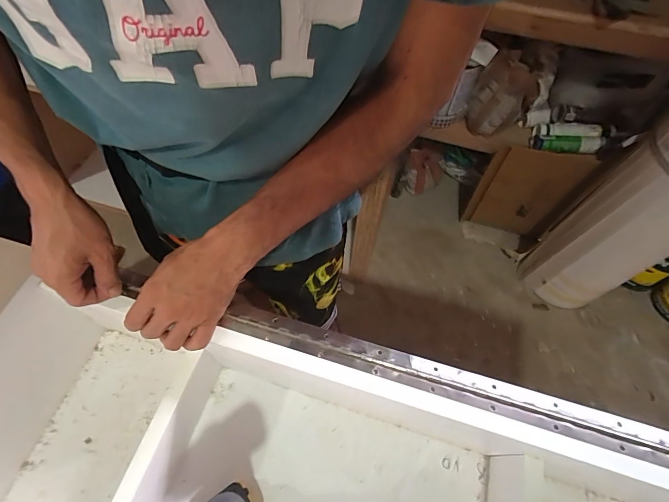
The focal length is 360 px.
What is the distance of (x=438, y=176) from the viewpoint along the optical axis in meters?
1.37

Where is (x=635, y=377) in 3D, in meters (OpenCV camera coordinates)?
(0.911, 0.386, 1.117)

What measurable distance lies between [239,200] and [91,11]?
0.23 m

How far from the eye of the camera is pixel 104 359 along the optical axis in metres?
0.54

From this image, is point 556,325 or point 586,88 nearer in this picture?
point 586,88

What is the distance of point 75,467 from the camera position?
46.3 cm

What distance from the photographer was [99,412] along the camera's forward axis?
502 millimetres

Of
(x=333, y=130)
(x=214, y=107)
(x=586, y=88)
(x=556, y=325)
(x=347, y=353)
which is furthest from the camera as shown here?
(x=556, y=325)

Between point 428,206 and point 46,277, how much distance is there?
1.30 meters

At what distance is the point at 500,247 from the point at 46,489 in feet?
4.47

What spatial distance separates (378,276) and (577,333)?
0.65 m

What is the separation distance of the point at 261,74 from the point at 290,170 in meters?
0.11

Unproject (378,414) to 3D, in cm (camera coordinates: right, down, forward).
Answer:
(6.2, 23.4, 51.0)

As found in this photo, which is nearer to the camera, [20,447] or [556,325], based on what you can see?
[20,447]

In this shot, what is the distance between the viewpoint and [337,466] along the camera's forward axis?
0.48 m

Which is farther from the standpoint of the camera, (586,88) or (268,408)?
(586,88)

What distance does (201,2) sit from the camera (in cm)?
19.6

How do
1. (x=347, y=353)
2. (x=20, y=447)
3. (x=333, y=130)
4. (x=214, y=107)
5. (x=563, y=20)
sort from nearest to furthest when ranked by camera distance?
1. (x=214, y=107)
2. (x=333, y=130)
3. (x=347, y=353)
4. (x=20, y=447)
5. (x=563, y=20)

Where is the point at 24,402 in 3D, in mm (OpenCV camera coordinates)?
(-408, 200, 449)

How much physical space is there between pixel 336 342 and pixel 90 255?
0.28m

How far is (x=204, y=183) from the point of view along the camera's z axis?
405 mm

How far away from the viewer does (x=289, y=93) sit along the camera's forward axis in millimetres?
286

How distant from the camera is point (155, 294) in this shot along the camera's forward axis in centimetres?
37.1
